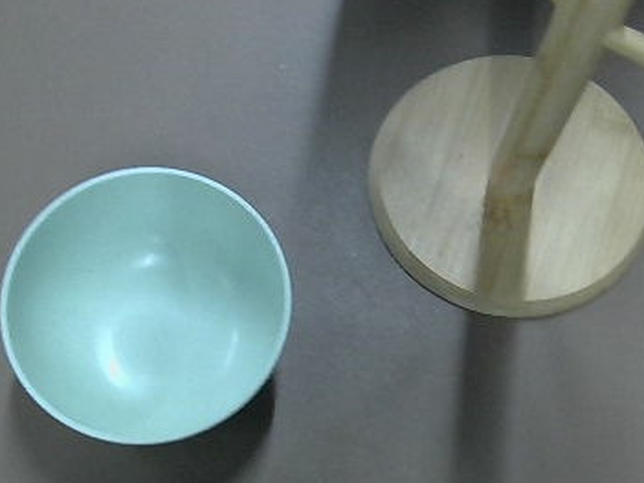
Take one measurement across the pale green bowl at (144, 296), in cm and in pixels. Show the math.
Real size ≈ 13.4 cm
Opposite edges: (0, 305), (290, 305)
Size in the image = 290 - 0 = 290 px
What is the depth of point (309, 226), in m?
0.458
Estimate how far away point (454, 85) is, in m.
0.467
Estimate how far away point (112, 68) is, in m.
0.490
